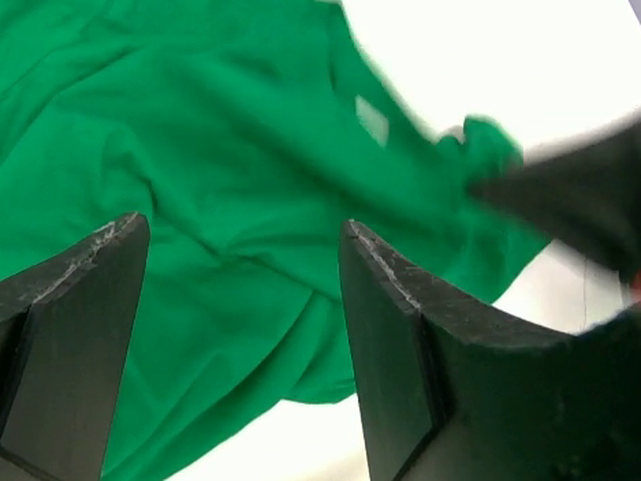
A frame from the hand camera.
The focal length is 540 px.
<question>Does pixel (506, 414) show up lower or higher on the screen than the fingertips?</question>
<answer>Lower</answer>
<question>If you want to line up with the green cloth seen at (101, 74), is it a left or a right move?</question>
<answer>Left</answer>
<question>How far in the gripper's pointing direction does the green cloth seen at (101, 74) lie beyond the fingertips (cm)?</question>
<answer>Around 15.0 centimetres</answer>
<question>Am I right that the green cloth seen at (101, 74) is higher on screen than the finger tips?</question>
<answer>Yes</answer>
